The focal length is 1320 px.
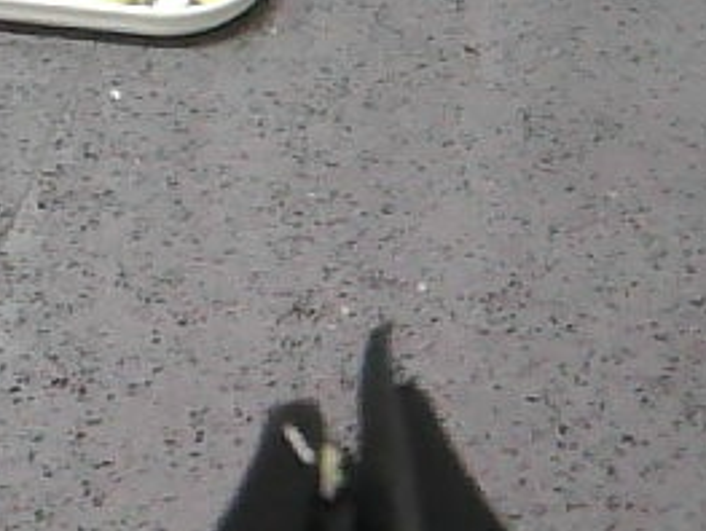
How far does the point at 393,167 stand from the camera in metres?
0.387

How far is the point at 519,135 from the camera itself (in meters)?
0.401

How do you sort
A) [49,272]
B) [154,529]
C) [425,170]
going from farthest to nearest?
1. [425,170]
2. [49,272]
3. [154,529]

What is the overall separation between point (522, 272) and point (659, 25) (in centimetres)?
13.8

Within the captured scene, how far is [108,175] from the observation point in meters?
0.376

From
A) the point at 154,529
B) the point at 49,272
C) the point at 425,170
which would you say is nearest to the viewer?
the point at 154,529

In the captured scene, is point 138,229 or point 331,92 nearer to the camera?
point 138,229

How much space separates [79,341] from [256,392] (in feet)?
0.154

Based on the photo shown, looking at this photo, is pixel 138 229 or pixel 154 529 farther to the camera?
pixel 138 229

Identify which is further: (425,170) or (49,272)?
(425,170)

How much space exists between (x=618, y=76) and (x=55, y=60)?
18.2 cm

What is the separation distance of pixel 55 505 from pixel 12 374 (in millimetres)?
41

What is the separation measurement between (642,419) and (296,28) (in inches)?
7.27

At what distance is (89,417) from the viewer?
31.5cm

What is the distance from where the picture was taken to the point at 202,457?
0.308 meters

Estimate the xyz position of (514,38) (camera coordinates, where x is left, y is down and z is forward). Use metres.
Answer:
(-0.054, -0.076, 0.440)

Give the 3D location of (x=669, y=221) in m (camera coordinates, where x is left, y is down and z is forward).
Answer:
(-0.089, -0.013, 0.376)

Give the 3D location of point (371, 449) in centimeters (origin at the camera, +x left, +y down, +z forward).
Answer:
(-0.1, 1.4, 10.3)

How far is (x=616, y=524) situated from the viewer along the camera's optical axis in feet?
0.990

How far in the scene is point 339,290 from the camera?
0.348 metres

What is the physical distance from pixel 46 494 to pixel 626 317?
0.499 ft

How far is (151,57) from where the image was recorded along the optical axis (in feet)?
1.380

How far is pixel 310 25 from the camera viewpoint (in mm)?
439
